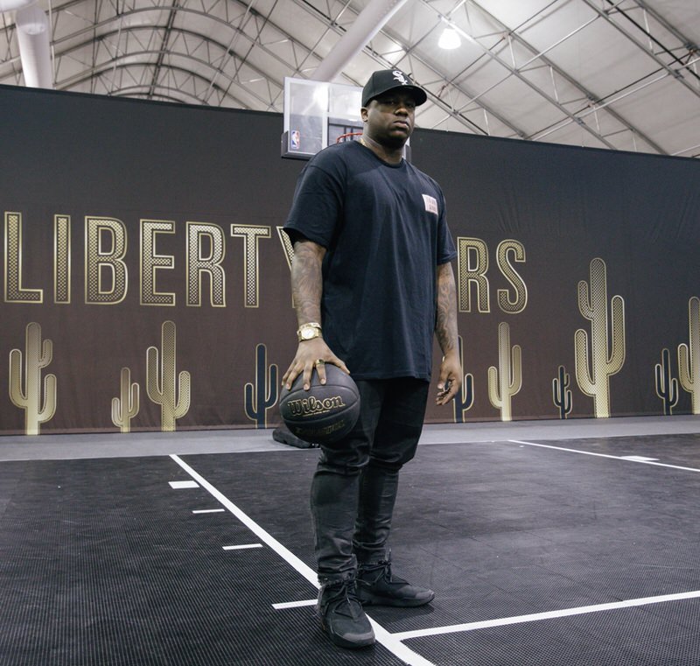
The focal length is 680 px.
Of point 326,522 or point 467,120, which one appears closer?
point 326,522

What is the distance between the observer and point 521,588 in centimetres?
178

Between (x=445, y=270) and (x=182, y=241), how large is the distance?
15.9ft

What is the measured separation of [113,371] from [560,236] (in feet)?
15.6

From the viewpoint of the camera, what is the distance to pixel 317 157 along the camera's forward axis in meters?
1.60

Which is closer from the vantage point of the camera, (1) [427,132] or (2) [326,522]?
(2) [326,522]

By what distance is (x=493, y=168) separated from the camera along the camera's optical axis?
718 centimetres

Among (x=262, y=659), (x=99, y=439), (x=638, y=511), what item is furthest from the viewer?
(x=99, y=439)

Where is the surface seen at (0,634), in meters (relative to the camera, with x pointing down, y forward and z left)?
(0.65, 1.46, 0.75)

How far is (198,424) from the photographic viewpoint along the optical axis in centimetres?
614

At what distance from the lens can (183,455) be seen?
4.41m

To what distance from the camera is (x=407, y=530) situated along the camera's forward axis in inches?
94.5

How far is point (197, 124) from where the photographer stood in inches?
249

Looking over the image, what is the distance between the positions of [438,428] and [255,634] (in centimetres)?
502

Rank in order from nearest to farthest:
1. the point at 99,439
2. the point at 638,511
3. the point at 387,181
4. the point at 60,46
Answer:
the point at 387,181 < the point at 638,511 < the point at 99,439 < the point at 60,46

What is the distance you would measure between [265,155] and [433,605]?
215 inches

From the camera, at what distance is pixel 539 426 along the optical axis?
6.45 meters

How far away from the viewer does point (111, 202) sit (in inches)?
239

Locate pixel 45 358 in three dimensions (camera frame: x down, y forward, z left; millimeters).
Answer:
(216, 5816, 2597)

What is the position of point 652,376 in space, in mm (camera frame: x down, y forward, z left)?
(482, 7531, -3333)

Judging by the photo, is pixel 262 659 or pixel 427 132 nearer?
pixel 262 659

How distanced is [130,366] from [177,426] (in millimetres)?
672

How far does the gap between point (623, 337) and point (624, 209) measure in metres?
1.44
